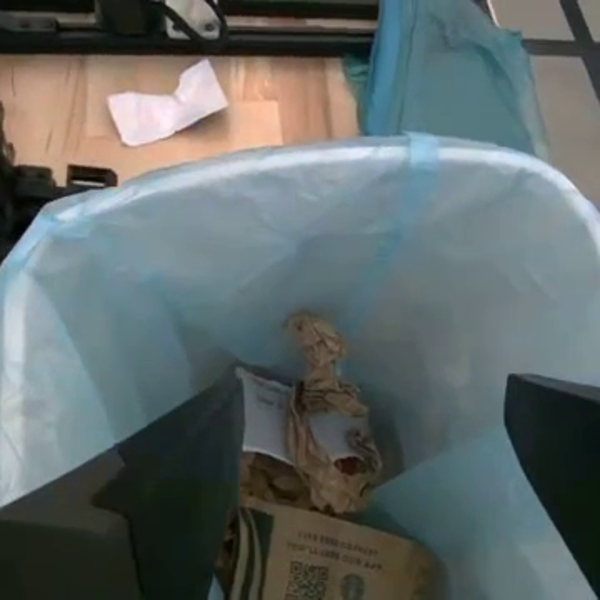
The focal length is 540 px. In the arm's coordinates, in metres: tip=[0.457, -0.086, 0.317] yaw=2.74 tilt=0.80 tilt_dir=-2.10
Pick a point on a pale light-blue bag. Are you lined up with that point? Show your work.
Pale light-blue bag: pixel (425, 235)
Where the gripper would land if lowered vertically: (289, 491)
Error right in the image ≈ 0.036 m
Error up in the image ≈ 0.078 m
Image right, in the arm's axes = (cos(yaw), sin(yaw)) = (cos(2.74), sin(2.74)) = (-0.920, 0.391)
Image up, in the arm's axes = (-sin(yaw), cos(yaw)) = (-0.391, -0.920)
Move = error right * image right + error up * image up = 0.036 * (-0.920, 0.391) + 0.078 * (-0.391, -0.920) = (-0.064, -0.058) m
Target = tip + move = (0.457, -0.086) + (-0.064, -0.058) = (0.393, -0.144) m
Distance to move = sqrt((-0.064)^2 + (-0.058)^2) = 0.086 m
Lined up (within 0.02 m)? 0.086 >= 0.02, so no
